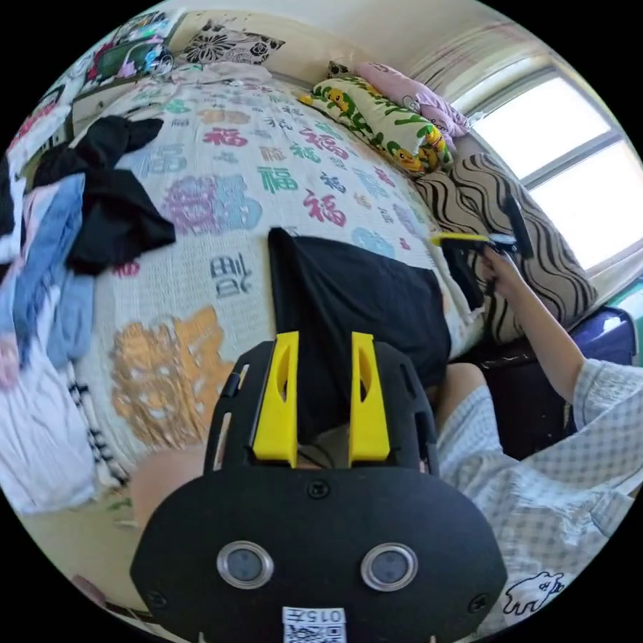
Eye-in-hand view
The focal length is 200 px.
(1) Which is nearest the camera out of the surface at x=305, y=238 and the surface at x=408, y=238? Use a full sentence.
Solution: Depth-wise, of the surface at x=305, y=238 and the surface at x=408, y=238, the nearer is the surface at x=305, y=238.
(2) Find the real distance, not the image one, between the surface at x=490, y=227 and the surface at x=305, y=238. Use a full sentence.
Solution: Taking depth into account, the surface at x=490, y=227 and the surface at x=305, y=238 are 1.074 metres apart.
(3) Of the surface at x=467, y=426 and the surface at x=490, y=227, which one is farther from the camera? Use a full sentence.
Solution: Between the surface at x=490, y=227 and the surface at x=467, y=426, the one lying at greater depth is the surface at x=490, y=227.
(4) distance from camera to the surface at x=315, y=402? Use a full sentence.
Solution: The depth of the surface at x=315, y=402 is 0.300 metres.
(5) From the camera's point of view, how much farther is the surface at x=335, y=382 than the surface at x=200, y=412? Use a full sentence.
Solution: Behind the surface at x=200, y=412, at a greater camera distance, sits the surface at x=335, y=382, by 0.099 metres.
(6) If you stretched a string from the surface at x=200, y=412 straight to the surface at x=335, y=382, how long would it be? Use a full sentence.
Solution: The actual distance between the surface at x=200, y=412 and the surface at x=335, y=382 is close to 0.209 metres.
